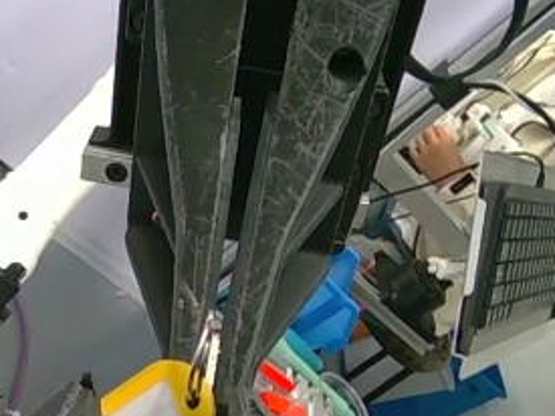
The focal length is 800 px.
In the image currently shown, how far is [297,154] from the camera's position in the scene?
0.167 m

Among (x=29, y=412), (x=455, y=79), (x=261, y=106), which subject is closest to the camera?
(x=261, y=106)

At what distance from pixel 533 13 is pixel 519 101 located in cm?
7.3

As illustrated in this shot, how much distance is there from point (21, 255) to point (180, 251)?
0.402 meters

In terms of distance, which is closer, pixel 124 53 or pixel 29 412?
pixel 124 53

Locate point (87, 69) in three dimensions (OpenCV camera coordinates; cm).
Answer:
(-18.8, -13.5, 78.8)

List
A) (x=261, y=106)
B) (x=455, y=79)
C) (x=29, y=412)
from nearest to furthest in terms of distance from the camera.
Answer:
1. (x=261, y=106)
2. (x=29, y=412)
3. (x=455, y=79)

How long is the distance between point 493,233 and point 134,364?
0.386m

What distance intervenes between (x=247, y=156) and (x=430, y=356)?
1.443 meters

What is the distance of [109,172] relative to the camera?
21.9 centimetres

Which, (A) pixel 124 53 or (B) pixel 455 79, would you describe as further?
(B) pixel 455 79

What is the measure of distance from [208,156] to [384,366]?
6.298ft

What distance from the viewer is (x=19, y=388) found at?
2.202 feet

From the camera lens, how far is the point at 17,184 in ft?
1.738

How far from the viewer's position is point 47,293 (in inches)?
30.91

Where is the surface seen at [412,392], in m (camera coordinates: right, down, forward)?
(0.435, 0.601, 2.585)

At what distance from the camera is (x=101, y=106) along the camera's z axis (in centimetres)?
52.9

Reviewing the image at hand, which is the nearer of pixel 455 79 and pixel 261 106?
pixel 261 106

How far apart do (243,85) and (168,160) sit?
1.30 inches

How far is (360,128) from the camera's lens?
0.198m

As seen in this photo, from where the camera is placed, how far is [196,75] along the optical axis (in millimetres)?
166

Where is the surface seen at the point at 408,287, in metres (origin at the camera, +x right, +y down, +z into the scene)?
(0.240, 0.151, 1.504)

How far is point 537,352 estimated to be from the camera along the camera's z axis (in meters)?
2.757
